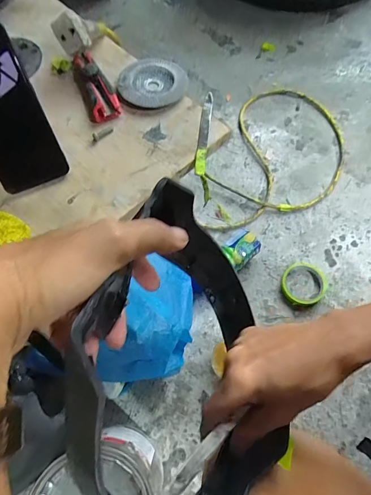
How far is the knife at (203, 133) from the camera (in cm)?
44.9
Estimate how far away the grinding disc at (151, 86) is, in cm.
47.9
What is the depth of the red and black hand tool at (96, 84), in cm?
47.0
